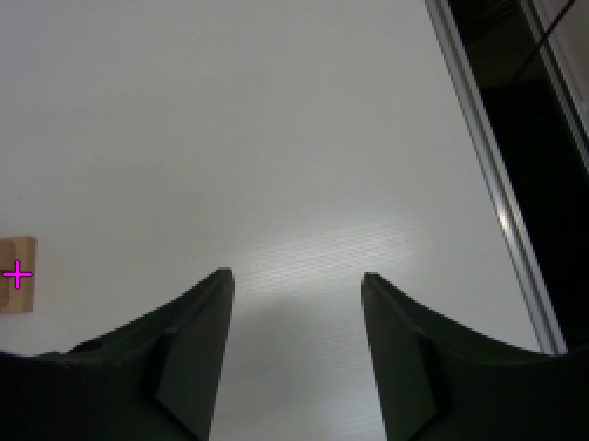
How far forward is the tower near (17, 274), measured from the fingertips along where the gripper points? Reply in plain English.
Depth-wise, along the approach, the tower near (17, 274) lies in front of the fingers by 116 mm.
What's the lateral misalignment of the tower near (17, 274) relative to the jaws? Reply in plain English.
The left/right displacement of the tower near (17, 274) relative to the tool tip is 276 mm left.
